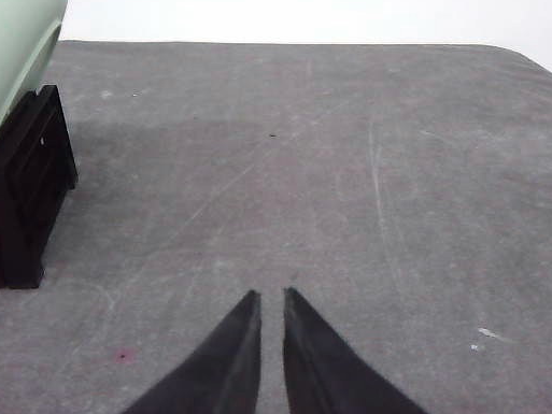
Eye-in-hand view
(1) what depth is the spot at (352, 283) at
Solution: 0.299 m
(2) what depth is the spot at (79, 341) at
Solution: 0.256 m
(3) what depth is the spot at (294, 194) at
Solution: 0.376 m
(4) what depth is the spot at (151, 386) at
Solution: 0.236 m
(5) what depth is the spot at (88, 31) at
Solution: 0.662 m
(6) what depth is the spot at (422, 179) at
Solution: 0.402 m
